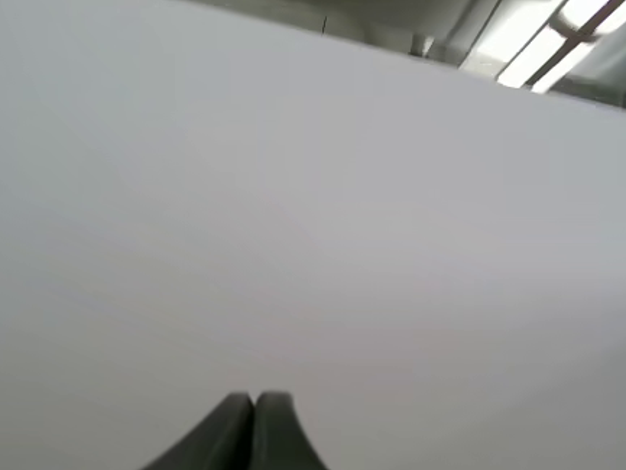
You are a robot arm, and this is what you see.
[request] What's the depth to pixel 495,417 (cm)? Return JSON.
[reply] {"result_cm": 49}
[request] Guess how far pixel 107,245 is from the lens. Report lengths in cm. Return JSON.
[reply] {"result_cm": 49}
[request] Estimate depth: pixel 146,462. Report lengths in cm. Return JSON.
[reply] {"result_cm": 47}
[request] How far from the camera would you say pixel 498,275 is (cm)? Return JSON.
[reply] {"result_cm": 51}
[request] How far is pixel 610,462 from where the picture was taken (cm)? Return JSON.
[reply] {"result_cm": 49}
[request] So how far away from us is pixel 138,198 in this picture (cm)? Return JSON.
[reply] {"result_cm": 49}
